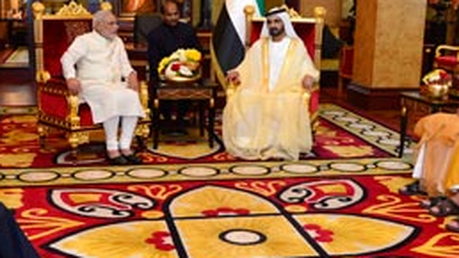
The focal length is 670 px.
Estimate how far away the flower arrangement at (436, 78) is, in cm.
587.1
